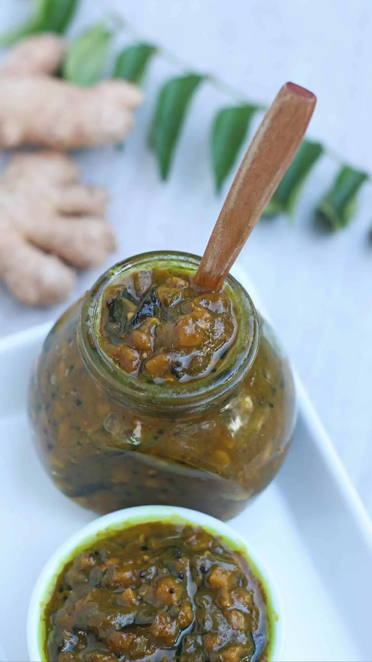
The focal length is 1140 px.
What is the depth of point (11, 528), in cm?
38.9
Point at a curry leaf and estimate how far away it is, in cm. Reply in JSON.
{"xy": [170, 117], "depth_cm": 51.5}
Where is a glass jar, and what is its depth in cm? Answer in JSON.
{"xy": [160, 420], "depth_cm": 33.6}
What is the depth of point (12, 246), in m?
0.47
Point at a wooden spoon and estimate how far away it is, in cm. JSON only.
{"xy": [257, 182], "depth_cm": 29.8}
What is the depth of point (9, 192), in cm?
48.4
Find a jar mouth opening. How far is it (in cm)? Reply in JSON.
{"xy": [167, 388], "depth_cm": 32.4}
